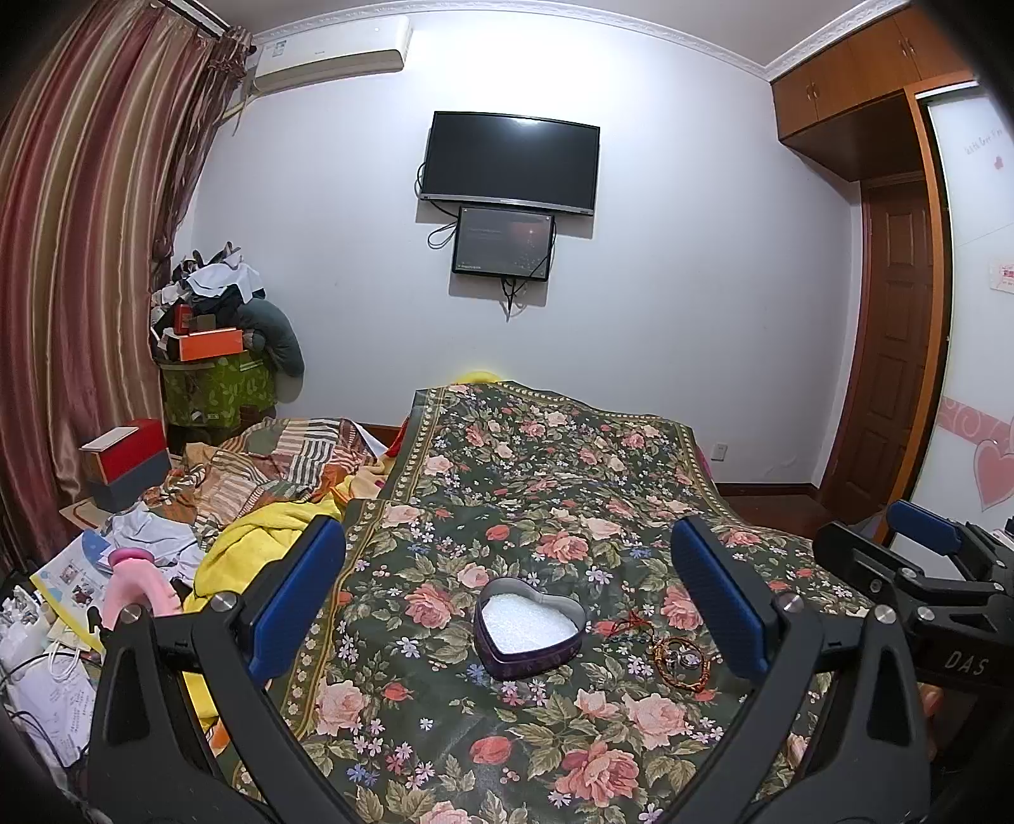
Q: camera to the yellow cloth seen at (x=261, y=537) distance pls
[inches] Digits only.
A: 17.2
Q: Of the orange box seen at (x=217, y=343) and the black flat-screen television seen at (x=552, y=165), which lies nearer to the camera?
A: orange box
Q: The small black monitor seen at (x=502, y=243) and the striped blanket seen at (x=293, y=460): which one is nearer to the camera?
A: striped blanket
